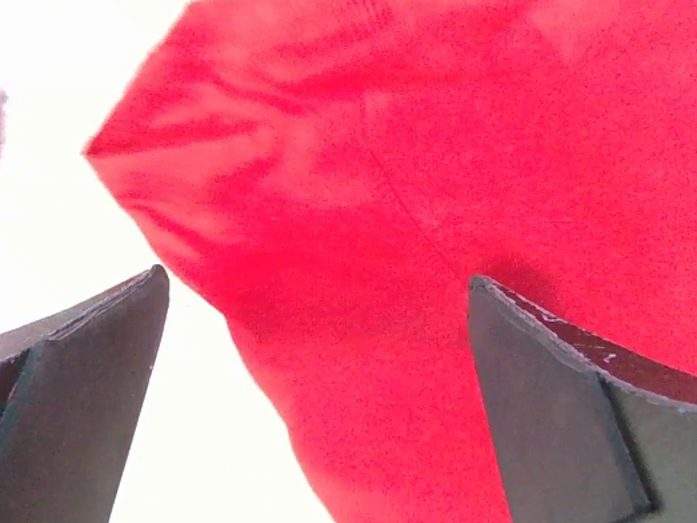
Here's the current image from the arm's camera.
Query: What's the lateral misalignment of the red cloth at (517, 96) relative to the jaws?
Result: right by 2.5 in
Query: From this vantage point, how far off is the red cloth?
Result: 6.5 in
